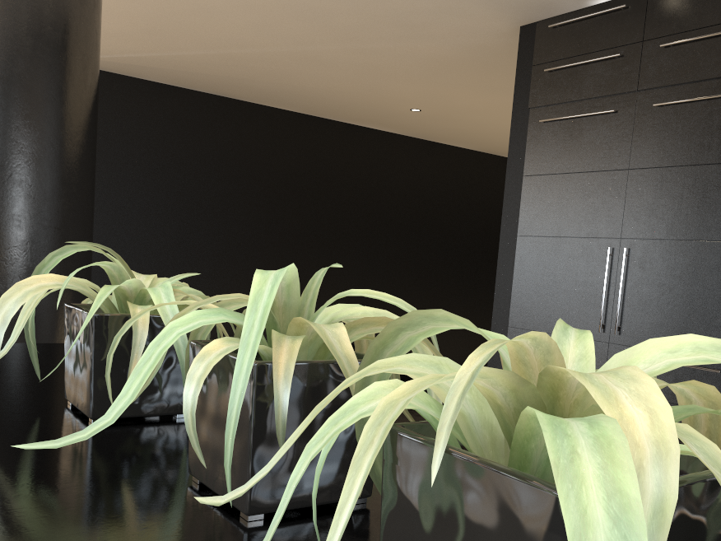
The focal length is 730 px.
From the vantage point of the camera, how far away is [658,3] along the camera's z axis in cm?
357

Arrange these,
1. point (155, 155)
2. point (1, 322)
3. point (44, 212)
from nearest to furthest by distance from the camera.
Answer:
point (1, 322), point (44, 212), point (155, 155)

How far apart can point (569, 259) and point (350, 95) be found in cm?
324

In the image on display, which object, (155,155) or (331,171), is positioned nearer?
(155,155)

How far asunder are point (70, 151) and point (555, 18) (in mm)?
2698

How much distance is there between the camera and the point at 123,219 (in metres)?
6.53

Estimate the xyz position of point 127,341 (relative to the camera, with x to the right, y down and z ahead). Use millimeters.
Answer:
(-311, 95, 973)

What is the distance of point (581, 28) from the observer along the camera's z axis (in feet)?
12.9

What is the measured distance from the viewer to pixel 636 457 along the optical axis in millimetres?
298

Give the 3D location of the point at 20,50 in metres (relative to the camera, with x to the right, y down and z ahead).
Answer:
(-1.12, -0.72, 2.51)

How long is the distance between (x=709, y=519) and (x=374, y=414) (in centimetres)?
18

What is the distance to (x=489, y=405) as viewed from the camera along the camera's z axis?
43 cm

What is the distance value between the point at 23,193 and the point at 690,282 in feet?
9.14

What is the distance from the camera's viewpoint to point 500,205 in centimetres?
914

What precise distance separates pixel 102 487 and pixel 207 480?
0.10 metres

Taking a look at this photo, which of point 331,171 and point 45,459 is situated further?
point 331,171

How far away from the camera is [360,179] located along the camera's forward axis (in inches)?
312

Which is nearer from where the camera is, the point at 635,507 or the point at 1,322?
the point at 635,507

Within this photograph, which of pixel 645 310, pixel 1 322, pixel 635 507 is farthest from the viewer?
pixel 645 310

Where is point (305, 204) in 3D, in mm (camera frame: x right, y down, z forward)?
(-559, -667, 7563)

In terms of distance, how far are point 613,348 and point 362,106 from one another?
4.03 metres

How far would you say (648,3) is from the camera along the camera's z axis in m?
3.62

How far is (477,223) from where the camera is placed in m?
8.94
